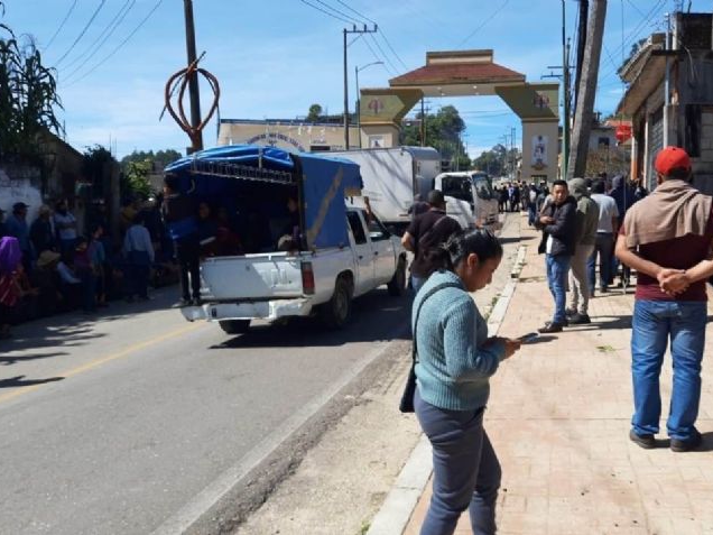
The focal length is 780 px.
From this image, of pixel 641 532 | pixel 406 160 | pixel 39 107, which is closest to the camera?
pixel 641 532

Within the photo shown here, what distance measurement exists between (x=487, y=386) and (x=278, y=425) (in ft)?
11.9

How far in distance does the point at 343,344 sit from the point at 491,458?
259 inches

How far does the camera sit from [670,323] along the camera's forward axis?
196 inches

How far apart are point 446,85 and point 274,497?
48.9 m

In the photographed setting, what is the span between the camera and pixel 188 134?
43.6 feet

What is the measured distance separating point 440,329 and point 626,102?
1792cm

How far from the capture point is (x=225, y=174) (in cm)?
1074

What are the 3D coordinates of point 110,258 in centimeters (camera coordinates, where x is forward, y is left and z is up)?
(1568, 486, 18)

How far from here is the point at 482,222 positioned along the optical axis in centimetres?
2560

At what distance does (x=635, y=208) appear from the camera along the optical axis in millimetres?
5052

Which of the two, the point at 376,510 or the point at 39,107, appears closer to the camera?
the point at 376,510

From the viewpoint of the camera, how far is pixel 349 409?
23.3ft

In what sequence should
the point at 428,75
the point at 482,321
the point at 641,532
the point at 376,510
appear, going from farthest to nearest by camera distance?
the point at 428,75
the point at 376,510
the point at 641,532
the point at 482,321

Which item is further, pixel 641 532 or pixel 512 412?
pixel 512 412

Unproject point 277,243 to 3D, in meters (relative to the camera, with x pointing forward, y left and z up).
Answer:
(11.72, 1.17, 0.35)

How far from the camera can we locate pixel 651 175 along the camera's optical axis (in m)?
16.5

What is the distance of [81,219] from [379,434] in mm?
13982

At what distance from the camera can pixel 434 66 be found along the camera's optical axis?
5704cm

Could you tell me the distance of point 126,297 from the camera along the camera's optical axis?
51.2 feet

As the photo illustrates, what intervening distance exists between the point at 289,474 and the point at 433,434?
2.48 metres

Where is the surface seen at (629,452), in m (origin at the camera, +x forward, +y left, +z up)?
(5.13, -1.81, -1.23)
